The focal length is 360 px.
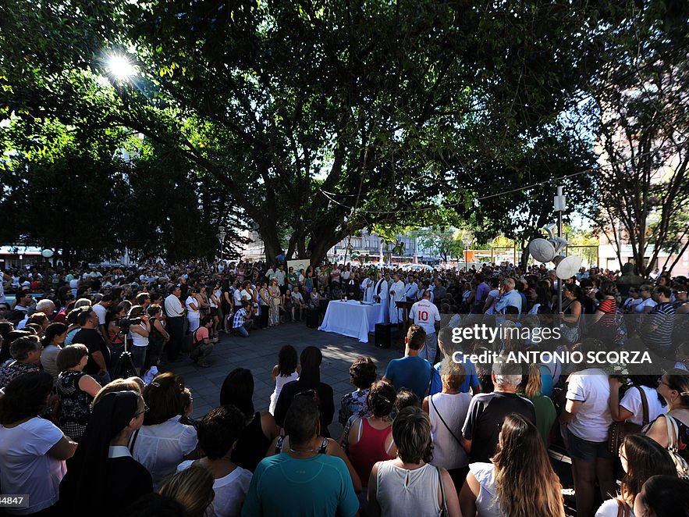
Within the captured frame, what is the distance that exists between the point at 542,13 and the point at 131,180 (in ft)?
70.2

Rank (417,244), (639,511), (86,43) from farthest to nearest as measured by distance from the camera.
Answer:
1. (417,244)
2. (86,43)
3. (639,511)

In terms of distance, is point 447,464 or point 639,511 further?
point 447,464

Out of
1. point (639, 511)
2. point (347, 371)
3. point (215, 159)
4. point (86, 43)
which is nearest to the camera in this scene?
point (639, 511)

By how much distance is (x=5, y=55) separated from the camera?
8.82 meters

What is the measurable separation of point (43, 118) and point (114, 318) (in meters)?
8.54

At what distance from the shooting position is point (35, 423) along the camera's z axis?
8.05ft

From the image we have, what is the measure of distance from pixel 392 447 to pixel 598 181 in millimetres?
15568

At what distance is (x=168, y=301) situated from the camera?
7947mm

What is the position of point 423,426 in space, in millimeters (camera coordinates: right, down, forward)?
(455, 959, 2026)

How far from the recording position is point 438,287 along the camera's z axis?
1215 centimetres

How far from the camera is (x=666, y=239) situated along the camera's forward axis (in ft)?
67.6

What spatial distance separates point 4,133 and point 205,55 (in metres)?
8.38

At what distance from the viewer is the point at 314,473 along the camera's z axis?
6.27ft

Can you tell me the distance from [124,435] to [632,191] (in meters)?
16.3

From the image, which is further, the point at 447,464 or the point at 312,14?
the point at 312,14

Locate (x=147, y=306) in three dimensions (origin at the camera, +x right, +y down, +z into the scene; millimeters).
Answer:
(-4111, 1005, 7697)

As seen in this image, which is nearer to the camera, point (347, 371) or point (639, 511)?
point (639, 511)

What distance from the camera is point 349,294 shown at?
14780mm

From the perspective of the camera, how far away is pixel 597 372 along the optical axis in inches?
120

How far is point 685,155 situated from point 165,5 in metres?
14.9

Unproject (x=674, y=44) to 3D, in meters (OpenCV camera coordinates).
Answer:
(7.34, -4.74, 7.57)

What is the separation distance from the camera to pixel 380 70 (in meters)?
7.99
